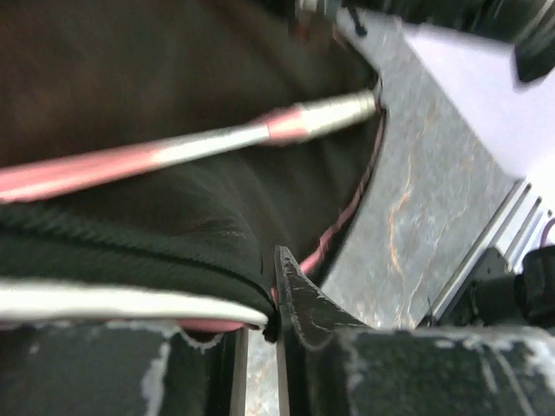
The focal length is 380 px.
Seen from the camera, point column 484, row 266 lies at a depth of five hundred nine millimetres.
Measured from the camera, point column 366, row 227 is four hundred forty-four millimetres away.
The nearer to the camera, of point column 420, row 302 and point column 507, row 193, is point column 420, row 302.
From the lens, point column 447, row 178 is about five hundred fifty-six millimetres away.
